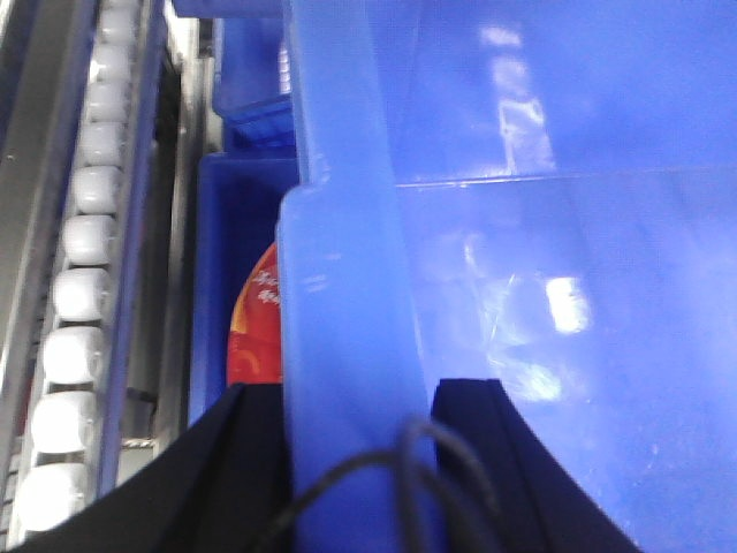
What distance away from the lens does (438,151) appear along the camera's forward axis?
28.6 cm

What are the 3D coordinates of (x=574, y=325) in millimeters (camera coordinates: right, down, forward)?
(111, 37, 288)

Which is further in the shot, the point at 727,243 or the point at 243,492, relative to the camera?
the point at 727,243

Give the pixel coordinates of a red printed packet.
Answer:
[255,327]

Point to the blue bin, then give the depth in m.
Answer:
(553, 230), 0.304 m

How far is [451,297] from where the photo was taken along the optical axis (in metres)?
0.288

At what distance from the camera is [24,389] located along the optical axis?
31.3 centimetres

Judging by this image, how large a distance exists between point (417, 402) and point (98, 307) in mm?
302

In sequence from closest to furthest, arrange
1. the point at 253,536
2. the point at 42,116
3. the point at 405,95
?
1. the point at 253,536
2. the point at 405,95
3. the point at 42,116

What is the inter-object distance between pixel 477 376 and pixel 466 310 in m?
0.033

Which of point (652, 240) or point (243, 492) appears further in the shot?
point (652, 240)

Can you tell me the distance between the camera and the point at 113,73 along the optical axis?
0.449 m

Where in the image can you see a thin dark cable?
(380,461)

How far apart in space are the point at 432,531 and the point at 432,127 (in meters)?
0.213

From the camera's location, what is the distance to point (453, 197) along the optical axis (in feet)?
1.004

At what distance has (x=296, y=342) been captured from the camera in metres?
0.102

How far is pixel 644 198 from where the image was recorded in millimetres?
317

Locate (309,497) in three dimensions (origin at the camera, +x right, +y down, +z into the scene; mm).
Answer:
(-7, 36, 84)

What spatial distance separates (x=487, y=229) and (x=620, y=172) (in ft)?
0.285

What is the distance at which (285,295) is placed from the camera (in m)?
0.109
